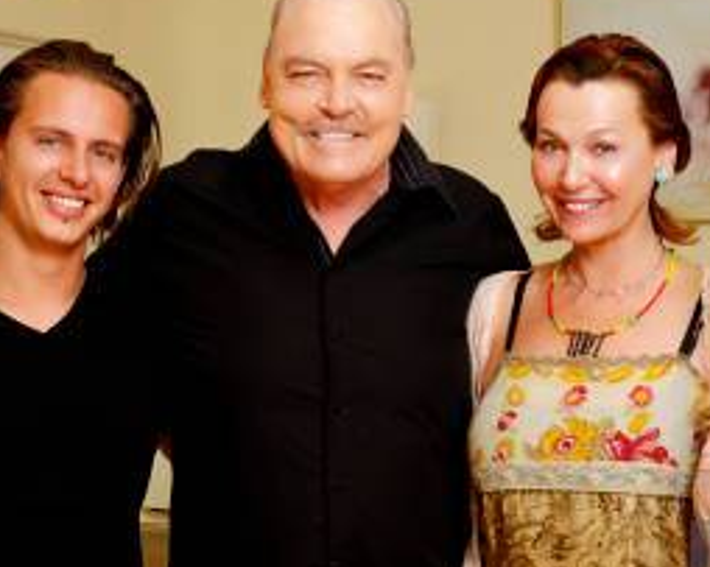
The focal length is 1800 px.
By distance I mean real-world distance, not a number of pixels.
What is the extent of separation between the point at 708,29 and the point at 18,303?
4942mm

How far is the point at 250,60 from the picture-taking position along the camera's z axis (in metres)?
6.95

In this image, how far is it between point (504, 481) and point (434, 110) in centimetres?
477

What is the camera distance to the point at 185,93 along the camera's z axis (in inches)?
278

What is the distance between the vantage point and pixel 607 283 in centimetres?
210

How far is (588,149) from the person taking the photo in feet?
6.68

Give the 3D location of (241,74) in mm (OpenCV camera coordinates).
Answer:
(-426, -798, 6999)

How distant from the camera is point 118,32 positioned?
7.09 metres

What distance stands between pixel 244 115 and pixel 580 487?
516 cm

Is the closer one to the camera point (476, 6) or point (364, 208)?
point (364, 208)

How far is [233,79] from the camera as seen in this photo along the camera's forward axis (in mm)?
7009

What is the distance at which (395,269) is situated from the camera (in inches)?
83.2

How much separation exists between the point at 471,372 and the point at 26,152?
57 centimetres

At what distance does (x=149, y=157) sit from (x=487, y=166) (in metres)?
4.76

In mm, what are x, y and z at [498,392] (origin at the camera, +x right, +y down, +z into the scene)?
(166, 126, 2078)

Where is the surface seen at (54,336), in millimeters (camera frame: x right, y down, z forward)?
(-315, 57, 1936)

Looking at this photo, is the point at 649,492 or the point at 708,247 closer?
the point at 649,492

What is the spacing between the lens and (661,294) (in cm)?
209

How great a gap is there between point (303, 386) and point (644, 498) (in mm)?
404

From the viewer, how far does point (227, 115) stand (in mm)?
7040
